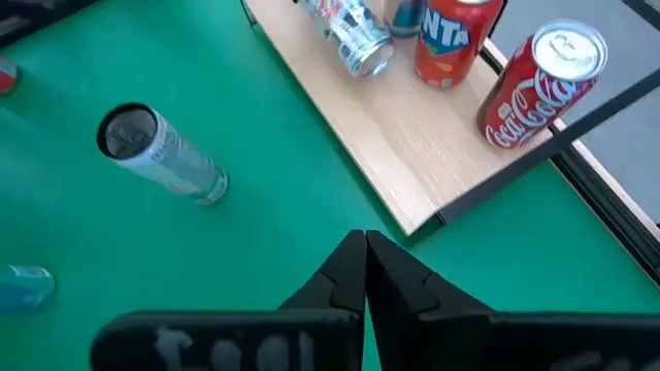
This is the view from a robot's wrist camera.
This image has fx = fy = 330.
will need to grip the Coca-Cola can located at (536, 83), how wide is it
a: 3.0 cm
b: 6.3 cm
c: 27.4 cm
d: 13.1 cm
b
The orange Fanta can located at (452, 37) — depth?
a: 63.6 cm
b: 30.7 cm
b
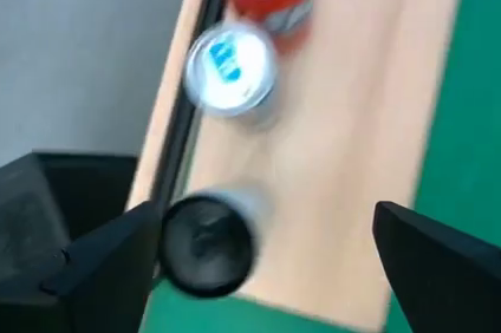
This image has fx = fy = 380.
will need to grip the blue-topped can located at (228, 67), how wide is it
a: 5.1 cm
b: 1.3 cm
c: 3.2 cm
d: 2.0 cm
a
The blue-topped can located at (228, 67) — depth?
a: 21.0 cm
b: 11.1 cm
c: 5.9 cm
a
